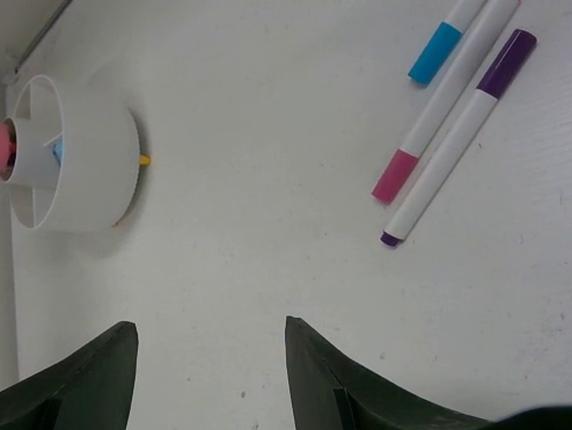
the round white divided container at (81, 194) grasp width ... 4.3 inches
the purple-capped pen at (519, 46) distance from the round white divided container at (81, 194) ... 14.0 inches
